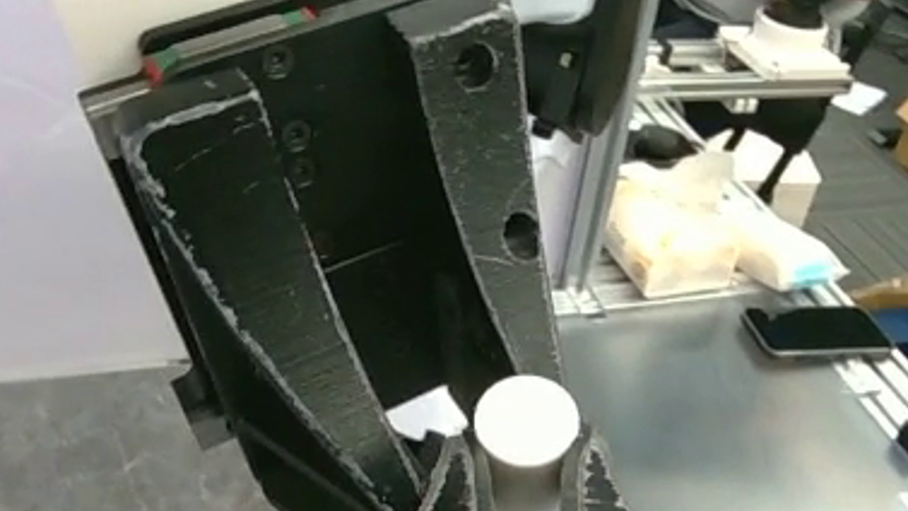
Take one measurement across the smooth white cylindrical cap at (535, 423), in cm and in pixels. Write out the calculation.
Real size ≈ 1.5 cm
Edge pixels: (475, 423), (579, 423)
Size in the image = 579 - 475 = 104 px
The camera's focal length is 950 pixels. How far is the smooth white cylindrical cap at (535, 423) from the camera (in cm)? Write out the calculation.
Depth = focal length * real size / size in the image = 950 * 1.5 / 104 = 13.7 cm
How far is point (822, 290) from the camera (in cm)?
100.4
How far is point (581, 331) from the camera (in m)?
0.897
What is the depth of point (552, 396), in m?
0.142
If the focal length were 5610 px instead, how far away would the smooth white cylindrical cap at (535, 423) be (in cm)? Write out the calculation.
Depth = focal length * real size / size in the image = 5610 * 1.5 / 104 = 80.9 cm
